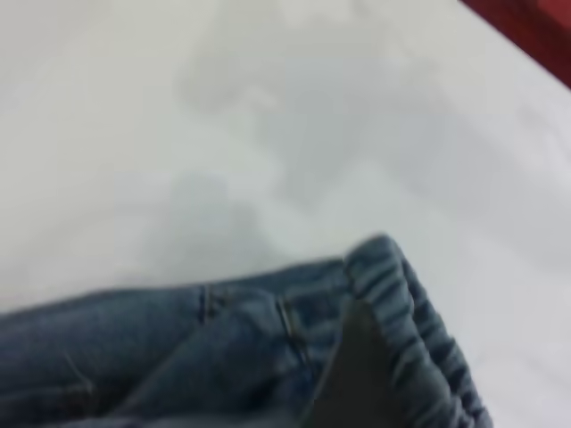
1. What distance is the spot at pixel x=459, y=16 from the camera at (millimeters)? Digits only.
338
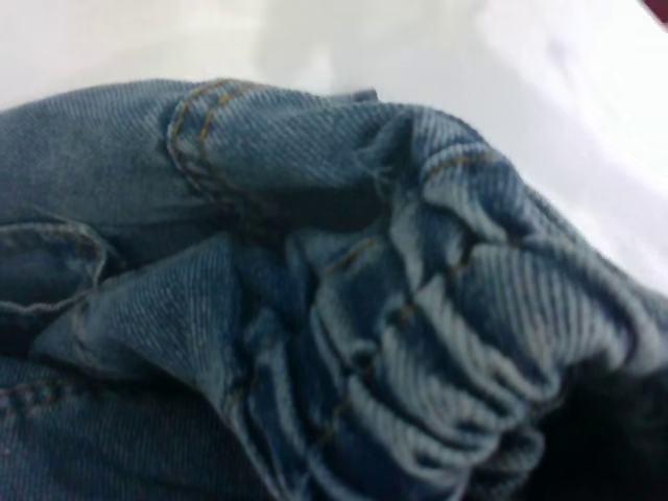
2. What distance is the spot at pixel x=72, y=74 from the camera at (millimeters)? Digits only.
300
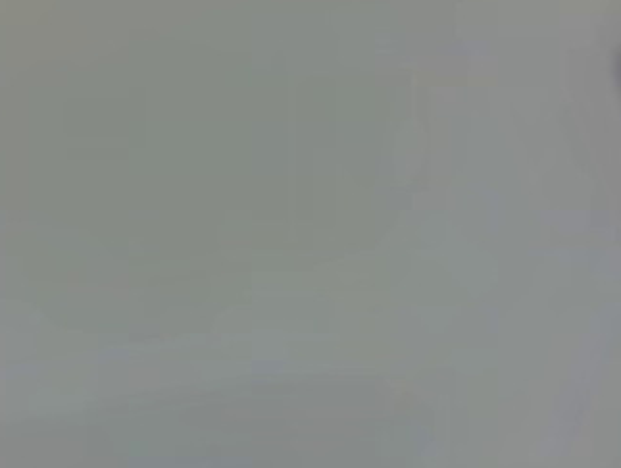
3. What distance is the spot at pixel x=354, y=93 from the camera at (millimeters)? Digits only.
625
